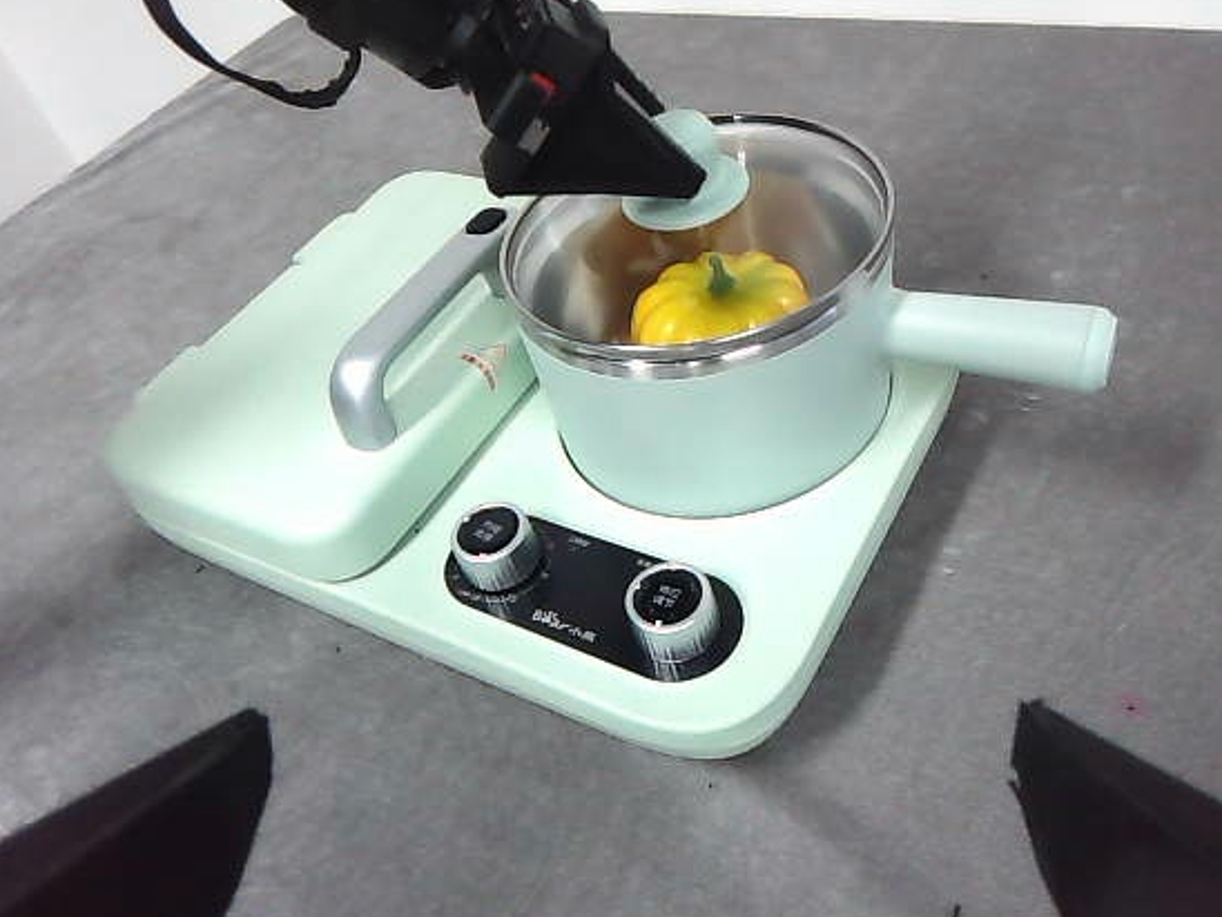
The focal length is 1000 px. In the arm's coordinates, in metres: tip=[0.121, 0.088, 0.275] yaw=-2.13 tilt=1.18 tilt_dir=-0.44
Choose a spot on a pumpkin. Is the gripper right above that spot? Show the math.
Pumpkin: pixel (712, 300)
Spot straight below the gripper: below the image
Error right in the image ≈ -0.007 m
Error up in the image ≈ 0.303 m
Image right, in the arm's axes = (cos(yaw), sin(yaw)) = (cos(-2.13), sin(-2.13)) = (-0.531, -0.848)
Image up, in the arm's axes = (-sin(yaw), cos(yaw)) = (0.848, -0.531)
Move = error right × image right + error up × image up = -0.007 × (-0.531, -0.848) + 0.303 × (0.848, -0.531) = (0.261, -0.155) m
New position = tip + move = (0.121, 0.088) + (0.261, -0.155) = (0.382, -0.067) m
Distance to move = √(0.261² + (-0.155)²) = 0.304 m
Lined up (within 0.02 m)? 0.304 ≥ 0.02, so no
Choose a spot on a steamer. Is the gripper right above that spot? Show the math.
Steamer: pixel (734, 427)
Spot straight below the gripper: below the image
Error right in the image ≈ -0.003 m
Error up in the image ≈ 0.225 m
Image right, in the arm's axes = (cos(yaw), sin(yaw)) = (cos(-2.13), sin(-2.13)) = (-0.531, -0.848)
Image up, in the arm's axes = (-sin(yaw), cos(yaw)) = (0.848, -0.531)
Move = error right × image right + error up × image up = -0.003 × (-0.531, -0.848) + 0.225 × (0.848, -0.531) = (0.192, -0.117) m
New position = tip + move = (0.121, 0.088) + (0.192, -0.117) = (0.313, -0.029) m
Distance to move = √(0.192² + (-0.117)²) = 0.225 m
Lined up (within 0.02 m)? 0.225 ≥ 0.02, so no
